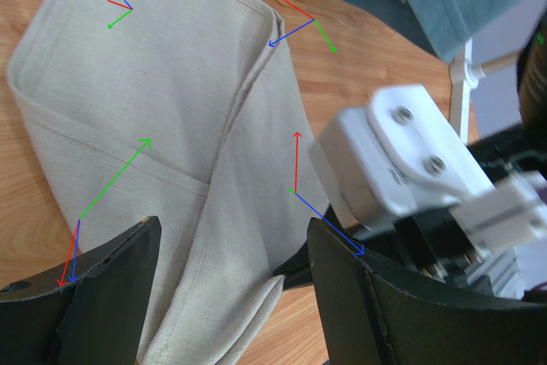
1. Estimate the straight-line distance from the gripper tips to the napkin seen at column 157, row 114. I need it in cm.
12.2
